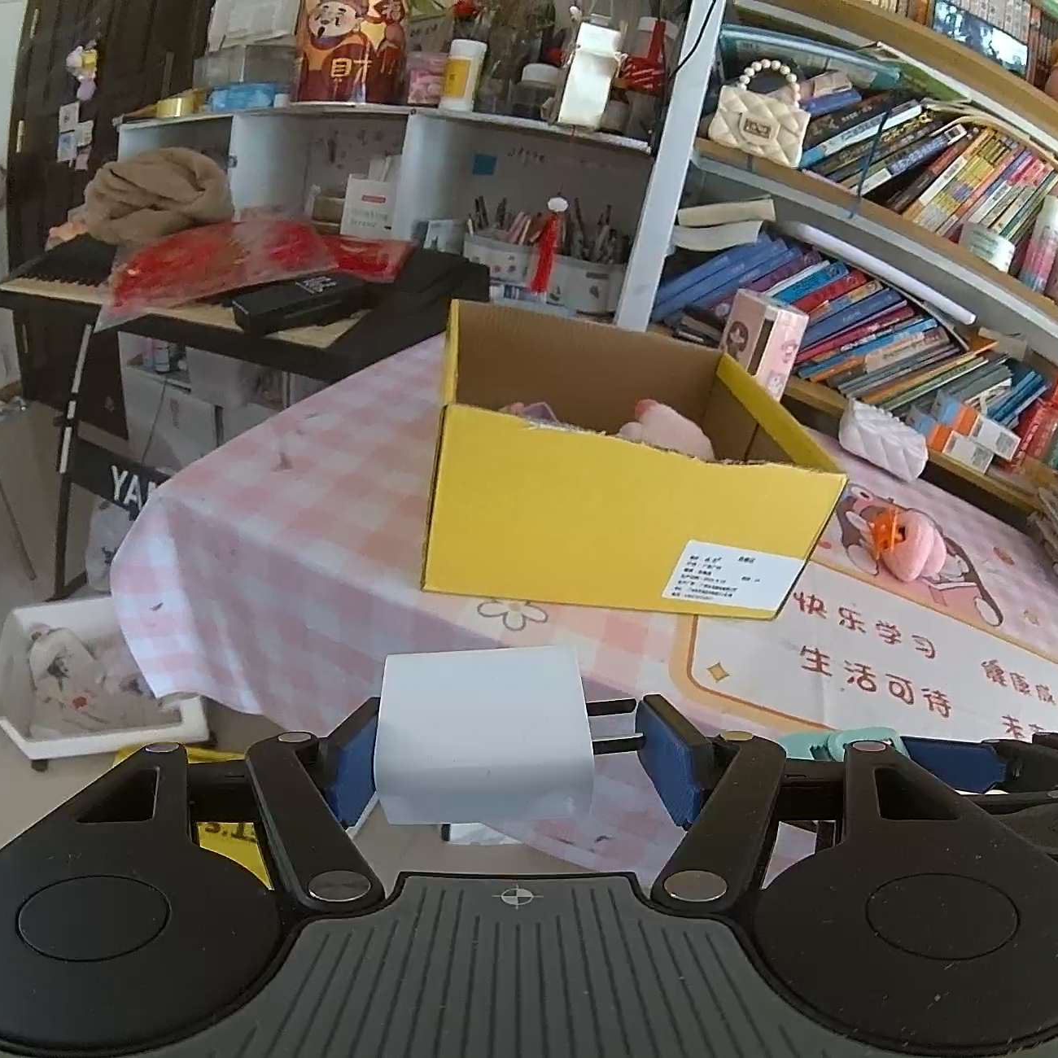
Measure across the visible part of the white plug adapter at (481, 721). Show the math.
Actual size ~ 4.1 cm
Opposite edges: (477, 650), (488, 825)
Apparent size = sqrt((488 - 477)**2 + (825 - 650)**2) = 175 px
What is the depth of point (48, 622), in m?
0.94
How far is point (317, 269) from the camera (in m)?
0.70
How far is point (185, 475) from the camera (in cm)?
39.3
